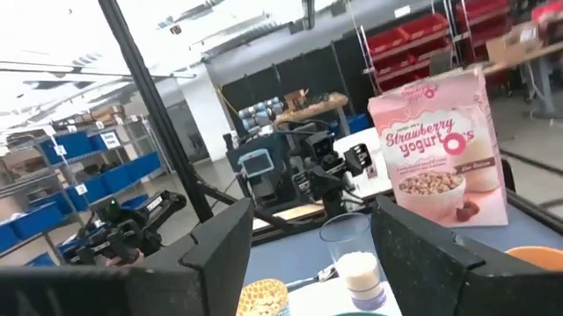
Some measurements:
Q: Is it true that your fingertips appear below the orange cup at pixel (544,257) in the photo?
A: No.
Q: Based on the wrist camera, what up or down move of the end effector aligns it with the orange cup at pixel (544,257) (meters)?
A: Down: 0.175 meters.
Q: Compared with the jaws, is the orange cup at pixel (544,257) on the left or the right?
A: Right.
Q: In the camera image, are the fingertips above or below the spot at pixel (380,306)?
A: Above.
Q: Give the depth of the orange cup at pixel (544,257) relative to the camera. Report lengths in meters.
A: Roughly 0.339 meters.
